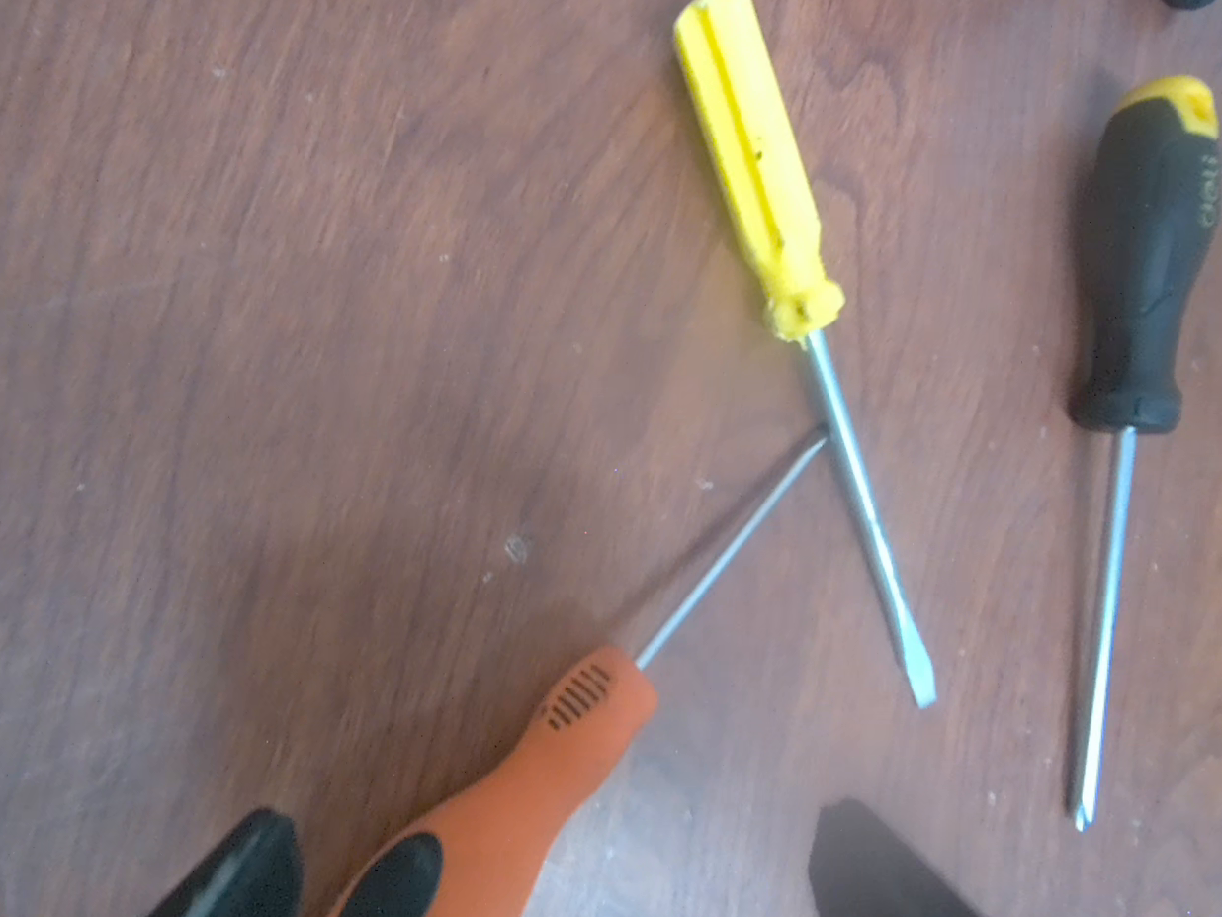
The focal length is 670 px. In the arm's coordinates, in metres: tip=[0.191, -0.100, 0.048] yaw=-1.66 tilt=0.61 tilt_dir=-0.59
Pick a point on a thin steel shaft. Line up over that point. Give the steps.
Thin steel shaft: pixel (732, 547)
Where the gripper would land: (510, 741)
Offset right in the image ≈ 0.053 m
Offset up in the image ≈ 0.031 m
Image right, in the arm's axes = (cos(yaw), sin(yaw)) = (cos(-1.66), sin(-1.66)) = (-0.089, -0.996)
Image up, in the arm's axes = (-sin(yaw), cos(yaw)) = (0.996, -0.089)
Move = offset right × image right + offset up × image up = 0.053 × (-0.089, -0.996) + 0.031 × (0.996, -0.089) = (0.026, -0.056) m
Target = tip + move = (0.191, -0.100) + (0.026, -0.056) = (0.217, -0.156) m
Length of the move = √(0.026² + (-0.056)²) = 0.062 m
Lined up to begin with (within 0.02 m)? 0.062 ≥ 0.02, so no
